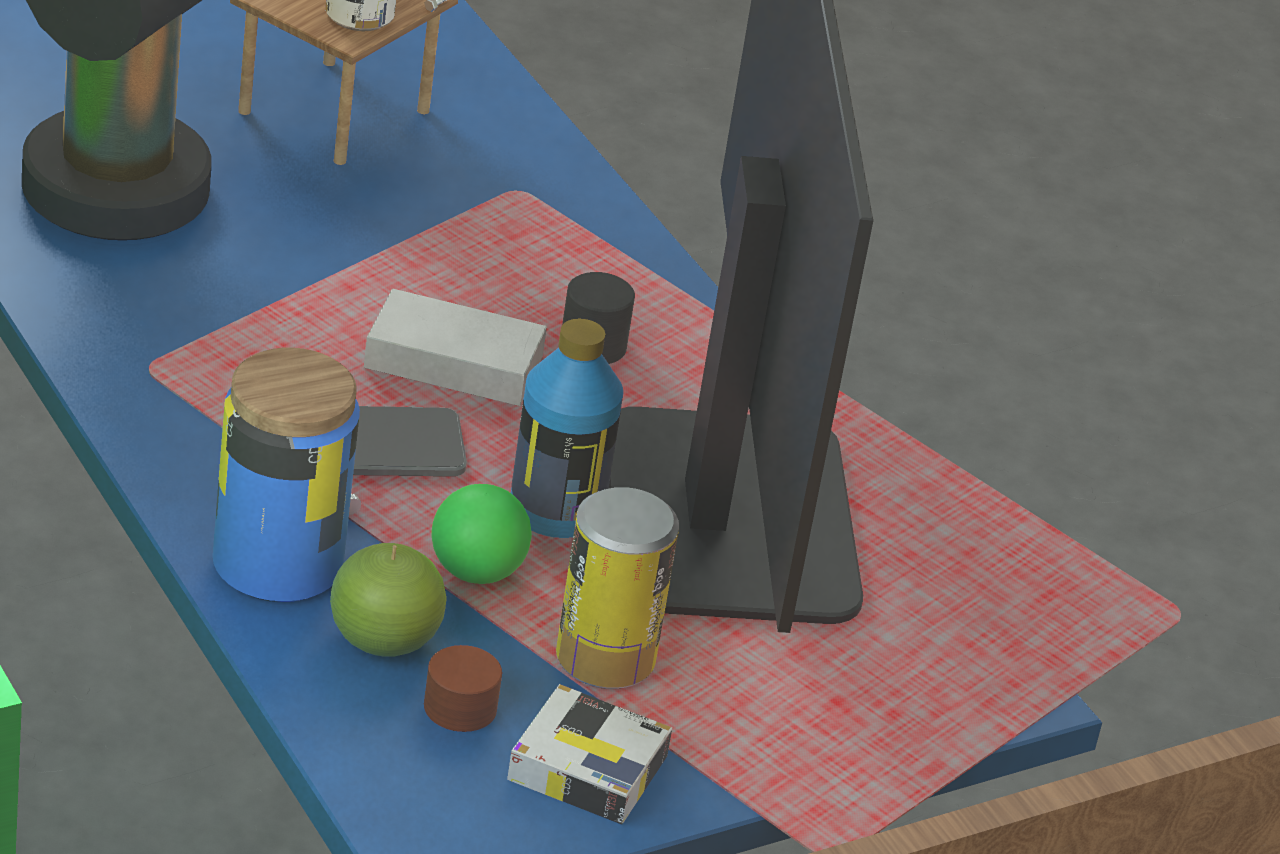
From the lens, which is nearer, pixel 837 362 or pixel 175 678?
pixel 837 362

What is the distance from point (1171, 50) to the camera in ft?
15.43

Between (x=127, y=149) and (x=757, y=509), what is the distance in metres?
0.55

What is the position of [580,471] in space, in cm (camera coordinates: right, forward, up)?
(-4.0, 251.7, -3.0)

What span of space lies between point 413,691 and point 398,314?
0.38 meters

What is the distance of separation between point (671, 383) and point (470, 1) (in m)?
1.94

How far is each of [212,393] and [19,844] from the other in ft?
2.73

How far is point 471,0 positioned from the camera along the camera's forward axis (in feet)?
15.02

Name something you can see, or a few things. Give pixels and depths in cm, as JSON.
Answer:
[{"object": "cylinder", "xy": [603, 307], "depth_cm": 268.7}, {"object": "ball", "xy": [481, 533], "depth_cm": 245.6}]

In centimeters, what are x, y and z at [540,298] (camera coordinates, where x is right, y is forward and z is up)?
(-7.4, 277.3, 9.5)

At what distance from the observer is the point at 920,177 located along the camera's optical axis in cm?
439.0

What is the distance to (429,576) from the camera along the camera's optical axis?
2405mm

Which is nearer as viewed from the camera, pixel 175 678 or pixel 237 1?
pixel 237 1

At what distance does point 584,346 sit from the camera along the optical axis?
2.48m

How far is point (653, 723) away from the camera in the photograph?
237.3 cm

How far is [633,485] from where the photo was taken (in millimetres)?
2591

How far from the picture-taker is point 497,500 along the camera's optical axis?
2.47 meters

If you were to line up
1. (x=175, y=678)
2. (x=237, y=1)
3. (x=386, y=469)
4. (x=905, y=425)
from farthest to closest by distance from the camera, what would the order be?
(x=905, y=425), (x=175, y=678), (x=237, y=1), (x=386, y=469)
